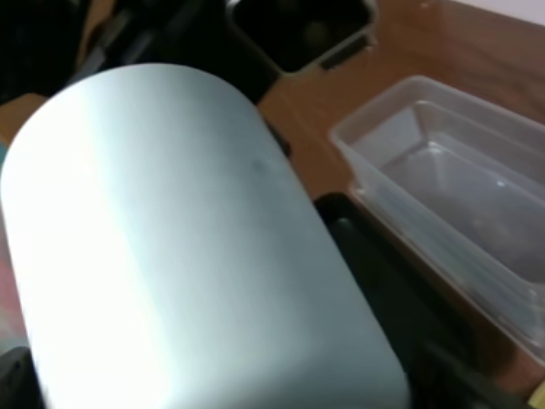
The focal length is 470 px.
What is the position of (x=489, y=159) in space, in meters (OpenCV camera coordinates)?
(0.235, -0.049, 0.551)

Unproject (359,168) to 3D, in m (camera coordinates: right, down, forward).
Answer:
(0.095, -0.040, 0.545)

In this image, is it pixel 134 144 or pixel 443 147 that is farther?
pixel 443 147

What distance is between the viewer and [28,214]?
0.298 ft

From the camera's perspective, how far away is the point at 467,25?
0.80 metres

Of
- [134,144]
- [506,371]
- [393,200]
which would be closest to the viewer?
[134,144]

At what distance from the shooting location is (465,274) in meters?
0.47

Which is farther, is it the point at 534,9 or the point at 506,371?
the point at 534,9

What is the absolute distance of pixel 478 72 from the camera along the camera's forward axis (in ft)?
2.32

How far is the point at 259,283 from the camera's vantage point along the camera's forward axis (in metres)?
0.08

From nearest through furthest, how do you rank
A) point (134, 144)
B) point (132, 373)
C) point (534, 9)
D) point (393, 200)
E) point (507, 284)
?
point (132, 373) → point (134, 144) → point (507, 284) → point (393, 200) → point (534, 9)

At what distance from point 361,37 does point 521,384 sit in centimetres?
34.7

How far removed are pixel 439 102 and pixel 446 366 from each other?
0.53 meters

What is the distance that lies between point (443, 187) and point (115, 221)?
0.55m

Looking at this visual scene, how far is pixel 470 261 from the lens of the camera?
0.43 metres

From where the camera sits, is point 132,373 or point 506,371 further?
point 506,371

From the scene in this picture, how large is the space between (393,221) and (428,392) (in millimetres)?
492

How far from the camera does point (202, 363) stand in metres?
0.07

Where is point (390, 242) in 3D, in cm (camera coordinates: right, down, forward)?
(12.2, 4.0, 51.6)

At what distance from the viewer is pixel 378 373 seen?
0.259ft

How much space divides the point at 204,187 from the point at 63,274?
3.0cm

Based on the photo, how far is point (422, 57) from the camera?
2.606 ft
